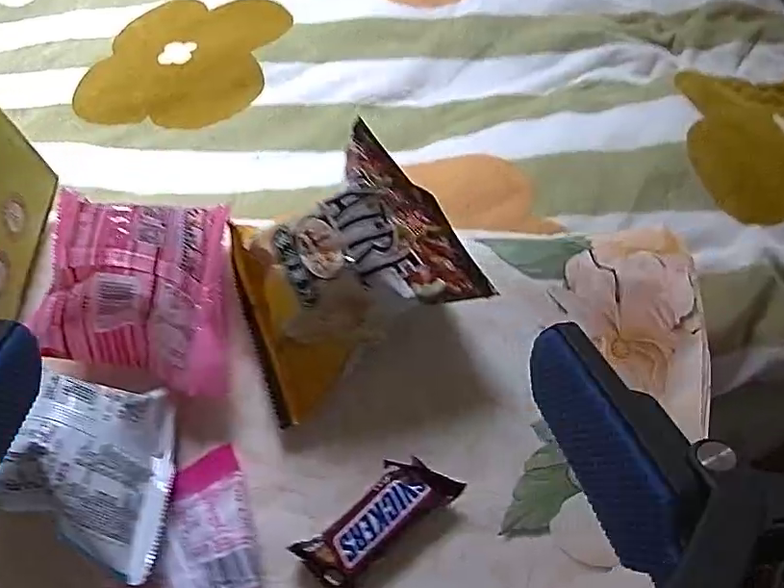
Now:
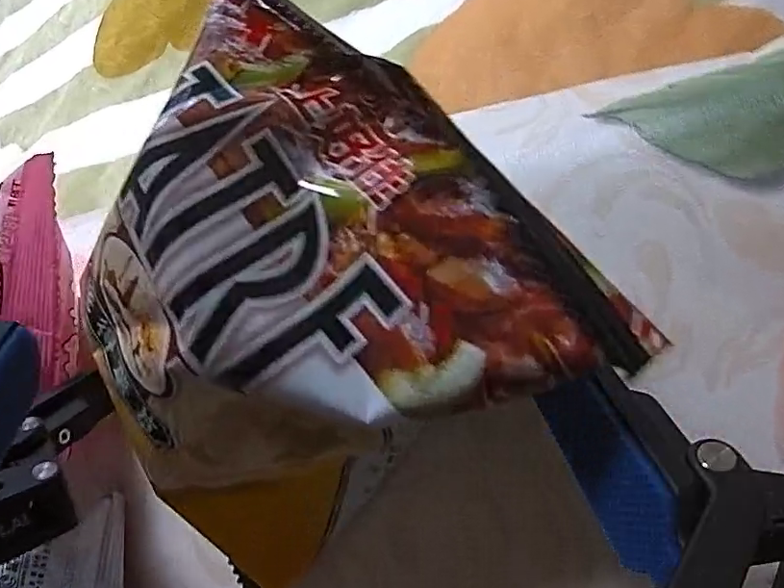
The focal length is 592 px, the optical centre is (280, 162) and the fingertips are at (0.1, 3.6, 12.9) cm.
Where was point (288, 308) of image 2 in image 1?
[386, 257]
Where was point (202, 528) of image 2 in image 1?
[286, 364]
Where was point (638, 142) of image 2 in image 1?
[490, 251]
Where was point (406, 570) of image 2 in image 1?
[365, 409]
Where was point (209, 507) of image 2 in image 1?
[294, 352]
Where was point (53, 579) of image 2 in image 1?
[143, 422]
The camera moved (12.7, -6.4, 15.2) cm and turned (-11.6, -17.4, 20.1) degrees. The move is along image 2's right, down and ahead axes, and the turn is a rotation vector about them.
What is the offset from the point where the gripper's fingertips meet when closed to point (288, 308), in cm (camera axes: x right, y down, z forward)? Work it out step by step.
Same point in image 1: (386, 257)
Lens distortion: small
Without the rotation = (386, 257) rotated by (11.6, 17.4, -20.1) degrees = (593, 61)
Disparity in x = 593 - 288 = 305 px
Pixels from centre = 593 - 280 = 313 px
Depth = (focal length * move right - pixels from centre * move ahead) / disparity = (592 * 12.7 - 313 * 15.2) / 305 = (7518.4 - 4757.6) / 305 = 2760.8 / 305 = 9.1 cm
Right of the camera = (x - centre x) * depth / focal length = (288 - 280) * 9.1 / 592 = 0.1 cm
Down from the camera = (y - centre y) * depth / focal length = (308 - 162) * 9.1 / 592 = 2.2 cm
Offset = (right, down, depth) - fingertips = (0.1, 2.2, 9.1) - (0.1, 3.6, 12.9) = (0.0, -1.4, -3.8) cm
Between the fingers? no
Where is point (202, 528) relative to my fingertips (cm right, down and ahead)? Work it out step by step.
Same point in image 1: (286, 364)
Lens distortion: too large to triangulate
Depth by eye: about 11.9 cm
Right of the camera: about -1.8 cm
Down from the camera: about 8.6 cm
Offset = (right, down, depth) - fingertips = (-1.8, 8.6, 11.9) - (0.1, 3.6, 12.9) = (-1.9, 5.0, -1.0) cm
Between the fingers? no
